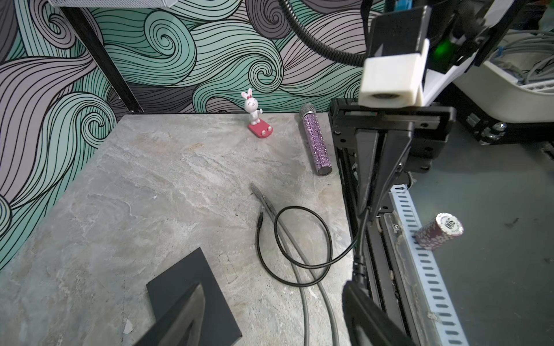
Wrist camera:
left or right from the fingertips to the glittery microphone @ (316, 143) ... Right
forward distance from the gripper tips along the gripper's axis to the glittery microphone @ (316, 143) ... 42.2 cm
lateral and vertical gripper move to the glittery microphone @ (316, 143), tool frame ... 11.8 cm right, 6.3 cm down
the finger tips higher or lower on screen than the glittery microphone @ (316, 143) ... Lower
